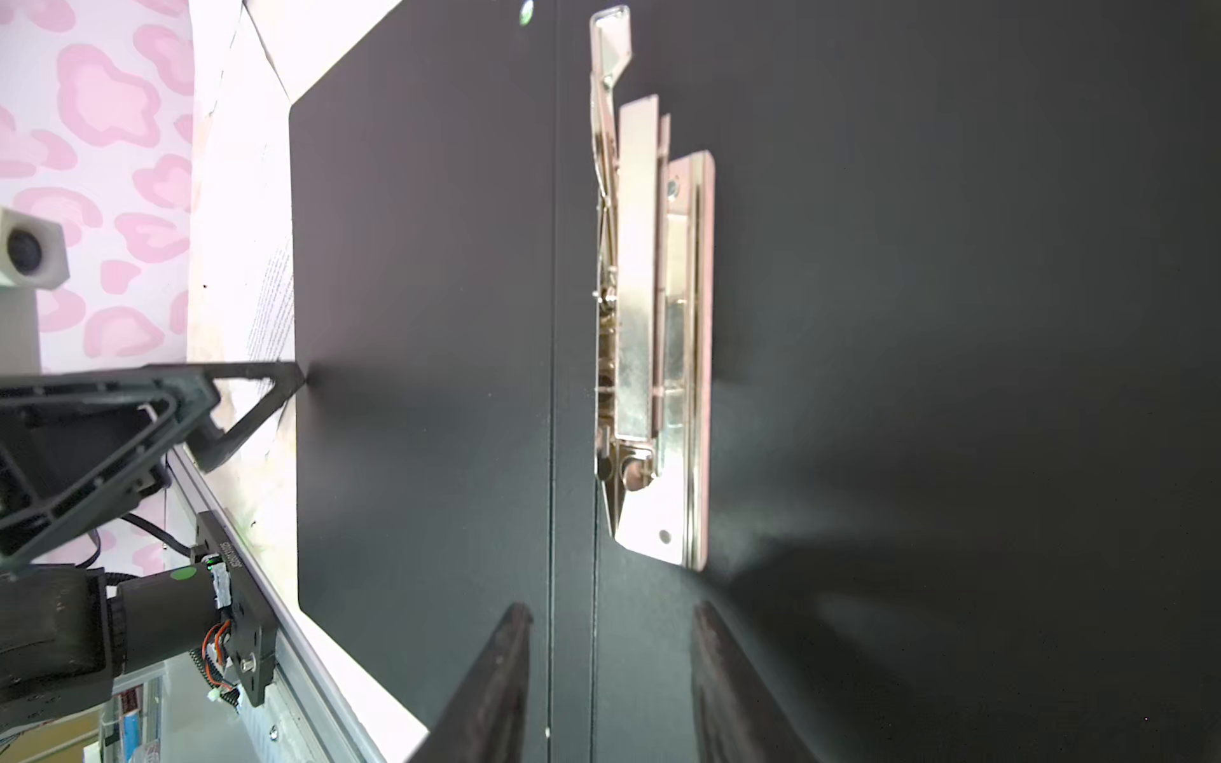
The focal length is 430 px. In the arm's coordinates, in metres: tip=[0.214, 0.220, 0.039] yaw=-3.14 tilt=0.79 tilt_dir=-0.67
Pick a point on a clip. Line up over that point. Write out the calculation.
Clip: at (660, 331)
Going straight down, the gripper lands at: (664, 581)
Error right in the image ~ 0.009 m
Error up in the image ~ 0.061 m
Image right, in the arm's axes = (cos(yaw), sin(yaw)) = (cos(-3.14), sin(-3.14)) = (-1.000, -0.002)
Image up, in the arm's axes = (-sin(yaw), cos(yaw)) = (0.002, -1.000)
Move = error right * image right + error up * image up = 0.009 * (-1.000, -0.002) + 0.061 * (0.002, -1.000) = (-0.009, -0.061) m
Goal = tip + move = (0.214, 0.220) + (-0.009, -0.061) = (0.205, 0.159) m
Distance to move = sqrt((-0.009)**2 + (-0.061)**2) = 0.062 m
Lined up before moving (within 0.02 m)? 0.062 >= 0.02, so no
